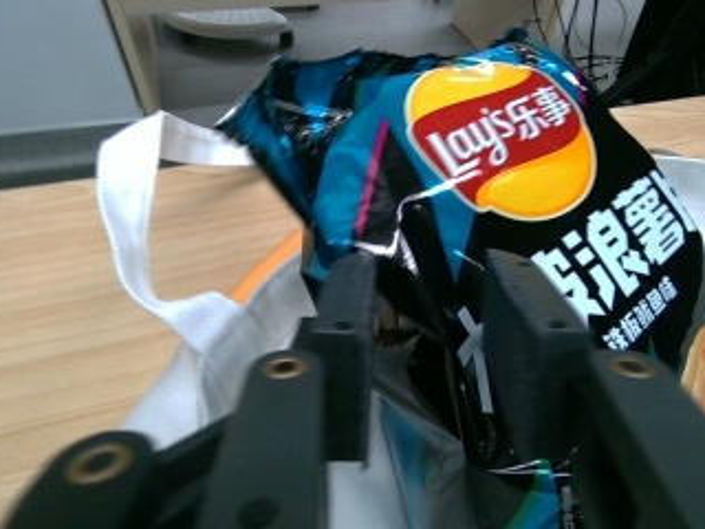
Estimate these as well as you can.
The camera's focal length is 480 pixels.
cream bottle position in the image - no cream bottle visible
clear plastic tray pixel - not in this picture
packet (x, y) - (510, 208)
